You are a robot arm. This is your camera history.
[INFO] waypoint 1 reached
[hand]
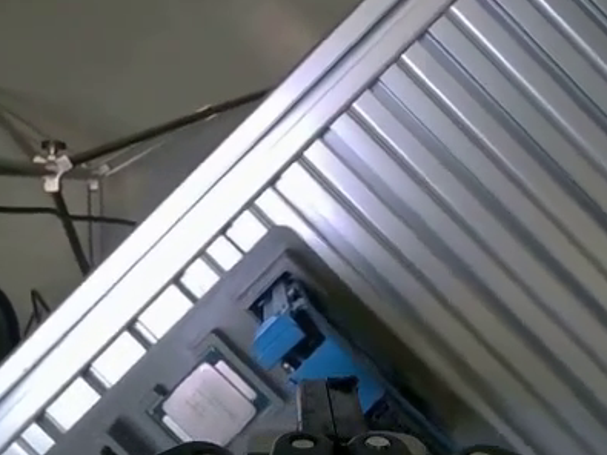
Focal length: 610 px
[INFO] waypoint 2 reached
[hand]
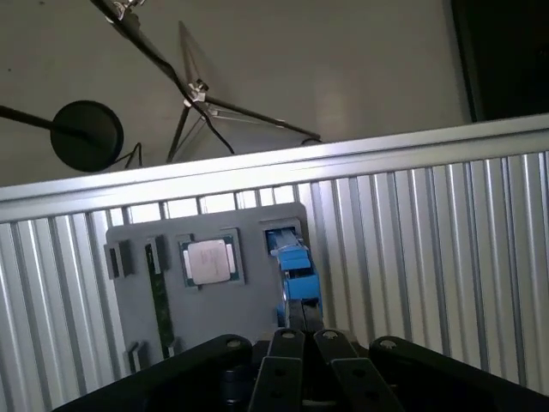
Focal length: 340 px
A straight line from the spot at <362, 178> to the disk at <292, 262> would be 181 mm long.
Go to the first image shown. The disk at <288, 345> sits 200 mm from the camera.
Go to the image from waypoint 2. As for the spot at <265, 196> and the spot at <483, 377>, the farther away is the spot at <265, 196>.
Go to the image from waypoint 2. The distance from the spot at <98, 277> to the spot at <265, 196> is 195 mm.
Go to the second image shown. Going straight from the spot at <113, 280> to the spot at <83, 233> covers 59 mm.
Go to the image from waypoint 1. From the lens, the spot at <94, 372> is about 354 mm away.
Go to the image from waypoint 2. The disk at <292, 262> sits 205 mm from the camera.
